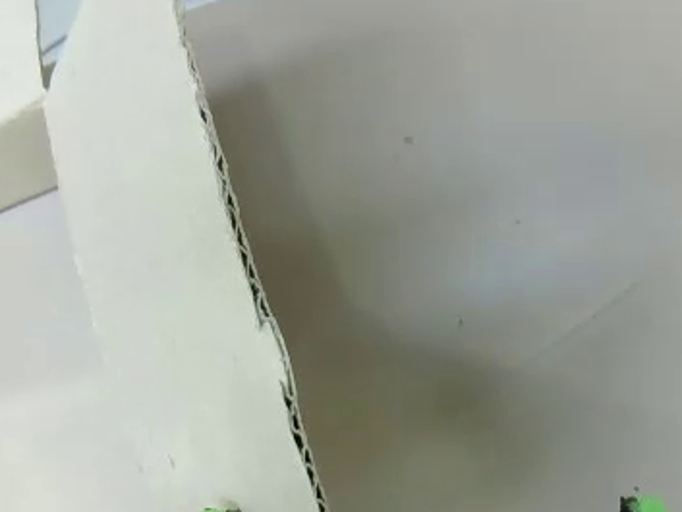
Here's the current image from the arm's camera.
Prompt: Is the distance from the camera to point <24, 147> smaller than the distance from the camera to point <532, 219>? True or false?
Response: true

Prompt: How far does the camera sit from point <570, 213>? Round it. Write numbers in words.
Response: thirty centimetres

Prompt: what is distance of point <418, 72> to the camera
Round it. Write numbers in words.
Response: thirty-two centimetres

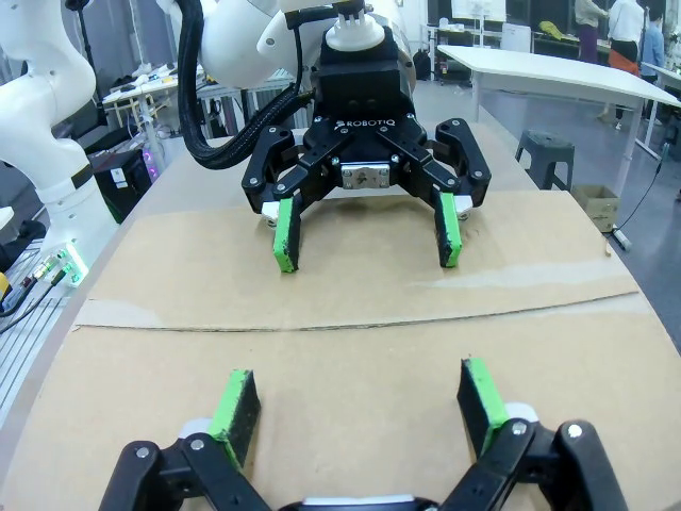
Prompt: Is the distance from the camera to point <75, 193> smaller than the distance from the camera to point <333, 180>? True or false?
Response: false

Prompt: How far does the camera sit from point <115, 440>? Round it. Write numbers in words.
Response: thirteen centimetres

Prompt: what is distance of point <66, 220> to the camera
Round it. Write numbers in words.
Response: fifty-three centimetres

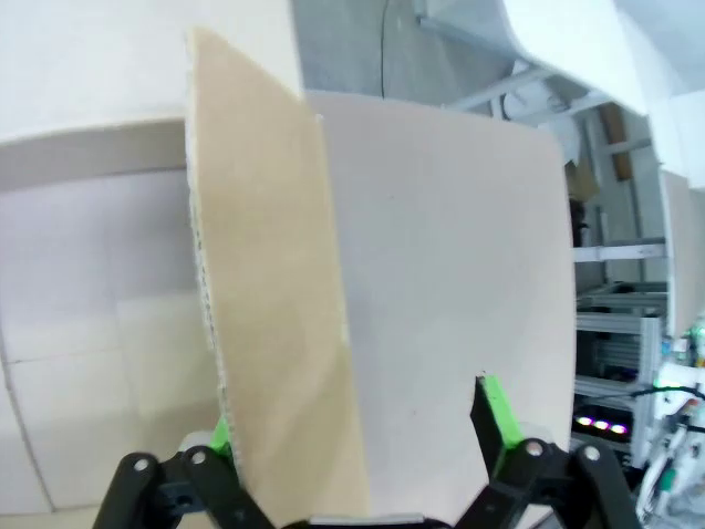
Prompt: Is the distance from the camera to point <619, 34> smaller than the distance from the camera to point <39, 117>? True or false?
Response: false

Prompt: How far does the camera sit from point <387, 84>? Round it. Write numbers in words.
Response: one hundred thirty-nine centimetres

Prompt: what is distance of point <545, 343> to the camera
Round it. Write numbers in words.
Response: forty-seven centimetres

